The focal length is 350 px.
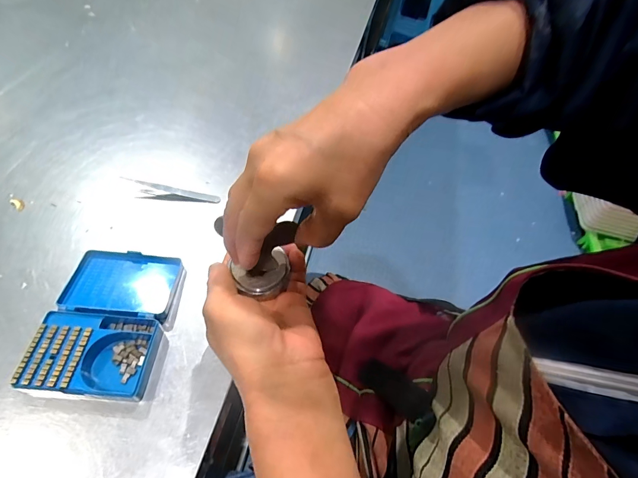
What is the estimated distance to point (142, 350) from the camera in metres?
0.32

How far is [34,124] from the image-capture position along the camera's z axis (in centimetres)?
50.0

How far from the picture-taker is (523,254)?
144.9 cm

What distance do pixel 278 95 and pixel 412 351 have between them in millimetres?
449

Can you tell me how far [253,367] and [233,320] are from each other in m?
0.03

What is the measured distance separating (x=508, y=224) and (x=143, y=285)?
1398mm

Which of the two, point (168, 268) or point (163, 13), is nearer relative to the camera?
point (168, 268)

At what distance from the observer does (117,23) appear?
68.4 cm

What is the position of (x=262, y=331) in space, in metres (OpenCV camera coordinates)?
(-0.035, 0.056, 0.211)

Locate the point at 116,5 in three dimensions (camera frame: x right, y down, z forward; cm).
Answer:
(-42.2, -48.5, 72.8)

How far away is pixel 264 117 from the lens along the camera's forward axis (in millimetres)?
558

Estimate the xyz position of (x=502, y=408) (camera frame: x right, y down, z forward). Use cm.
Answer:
(10.5, 9.7, 20.5)

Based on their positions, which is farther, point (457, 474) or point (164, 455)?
point (164, 455)

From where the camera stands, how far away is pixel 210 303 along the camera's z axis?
0.23 meters

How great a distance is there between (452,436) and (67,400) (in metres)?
0.31

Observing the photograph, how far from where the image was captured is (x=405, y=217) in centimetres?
138.7

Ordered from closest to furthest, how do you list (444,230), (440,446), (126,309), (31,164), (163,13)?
(440,446)
(126,309)
(31,164)
(163,13)
(444,230)

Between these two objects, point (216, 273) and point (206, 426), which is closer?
point (216, 273)

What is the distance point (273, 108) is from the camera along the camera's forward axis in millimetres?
573

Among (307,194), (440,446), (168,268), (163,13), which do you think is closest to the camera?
(307,194)

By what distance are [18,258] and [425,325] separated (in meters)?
0.49

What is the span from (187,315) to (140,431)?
105 millimetres

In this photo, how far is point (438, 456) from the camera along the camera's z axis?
0.23 m
